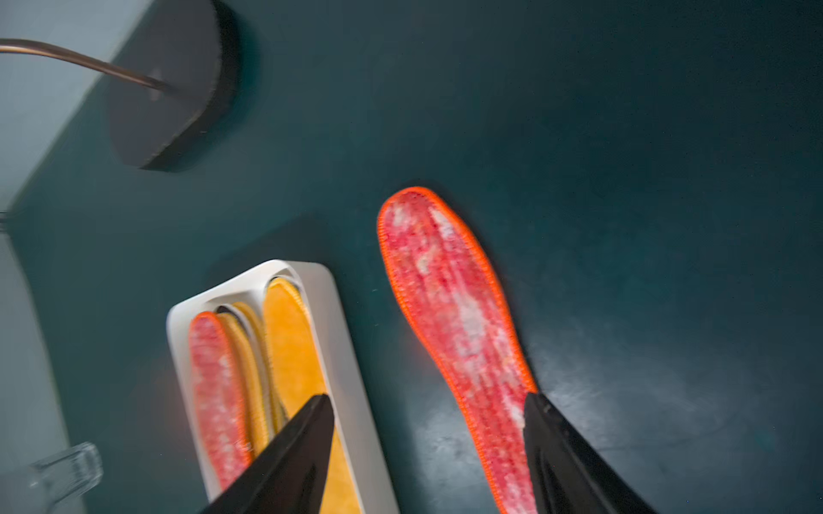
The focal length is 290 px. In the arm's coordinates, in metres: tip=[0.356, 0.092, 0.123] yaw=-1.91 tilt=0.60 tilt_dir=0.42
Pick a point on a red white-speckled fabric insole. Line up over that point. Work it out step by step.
Red white-speckled fabric insole: pixel (438, 268)
Going straight down, the gripper lands at: (493, 328)
Error right in the image ≈ -0.038 m
Error up in the image ≈ 0.035 m
Image right, in the arm's axes = (cos(yaw), sin(yaw)) = (cos(-1.91), sin(-1.91)) = (-0.333, -0.943)
Image up, in the arm's axes = (-sin(yaw), cos(yaw)) = (0.943, -0.333)
Move = error right × image right + error up × image up = -0.038 × (-0.333, -0.943) + 0.035 × (0.943, -0.333) = (0.046, 0.024) m
Target = tip + move = (0.356, 0.092) + (0.046, 0.024) = (0.402, 0.116) m
Length of the move = √(0.046² + 0.024²) = 0.052 m
Lined up to begin with (within 0.02 m)? 0.052 ≥ 0.02, so no
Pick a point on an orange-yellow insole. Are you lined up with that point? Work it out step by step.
Orange-yellow insole: pixel (295, 368)
Going straight down, the gripper lands at: (493, 328)
Error right in the image ≈ -0.149 m
Error up in the image ≈ -0.042 m
Image right, in the arm's axes = (cos(yaw), sin(yaw)) = (cos(-1.91), sin(-1.91)) = (-0.333, -0.943)
Image up, in the arm's axes = (-sin(yaw), cos(yaw)) = (0.943, -0.333)
Move = error right × image right + error up × image up = -0.149 × (-0.333, -0.943) + (-0.042) × (0.943, -0.333) = (0.010, 0.154) m
Target = tip + move = (0.356, 0.092) + (0.010, 0.154) = (0.366, 0.246) m
Length of the move = √(0.010² + 0.154²) = 0.154 m
Lined up (within 0.02 m)? 0.154 ≥ 0.02, so no
